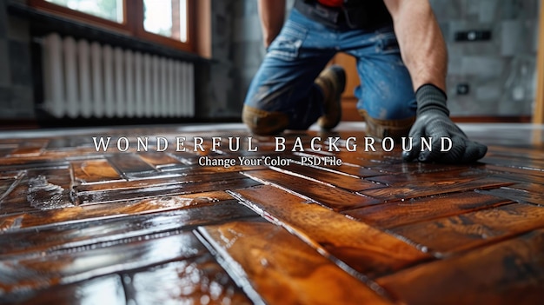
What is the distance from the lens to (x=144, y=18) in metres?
2.99

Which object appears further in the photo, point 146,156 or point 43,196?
point 146,156

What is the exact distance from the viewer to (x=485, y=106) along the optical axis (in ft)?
12.4

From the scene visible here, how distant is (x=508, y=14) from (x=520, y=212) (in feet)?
13.2

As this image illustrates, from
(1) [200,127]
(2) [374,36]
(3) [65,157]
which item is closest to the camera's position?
(3) [65,157]

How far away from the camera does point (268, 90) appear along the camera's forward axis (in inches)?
60.0

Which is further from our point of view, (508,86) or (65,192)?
(508,86)

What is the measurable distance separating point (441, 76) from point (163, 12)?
2.91 metres

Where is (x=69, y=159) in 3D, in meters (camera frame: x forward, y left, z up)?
(0.87, 0.47, -0.02)

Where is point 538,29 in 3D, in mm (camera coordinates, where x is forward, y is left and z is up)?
(3582, -2538, 1168)

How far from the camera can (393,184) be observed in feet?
1.87

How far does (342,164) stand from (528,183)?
0.32 metres

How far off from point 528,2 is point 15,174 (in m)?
4.39

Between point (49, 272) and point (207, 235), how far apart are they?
12 cm

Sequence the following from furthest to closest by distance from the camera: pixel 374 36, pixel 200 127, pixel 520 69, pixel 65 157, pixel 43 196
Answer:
pixel 520 69
pixel 200 127
pixel 374 36
pixel 65 157
pixel 43 196

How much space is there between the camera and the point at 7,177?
645 mm

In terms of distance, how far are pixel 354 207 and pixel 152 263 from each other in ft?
0.79

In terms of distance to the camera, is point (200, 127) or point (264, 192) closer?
point (264, 192)

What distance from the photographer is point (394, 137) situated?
1.34 meters

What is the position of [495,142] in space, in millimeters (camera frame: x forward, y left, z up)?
(1438, -856, 40)

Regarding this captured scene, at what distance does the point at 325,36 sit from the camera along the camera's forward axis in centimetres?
146

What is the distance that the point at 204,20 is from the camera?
361 cm

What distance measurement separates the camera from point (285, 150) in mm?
1030
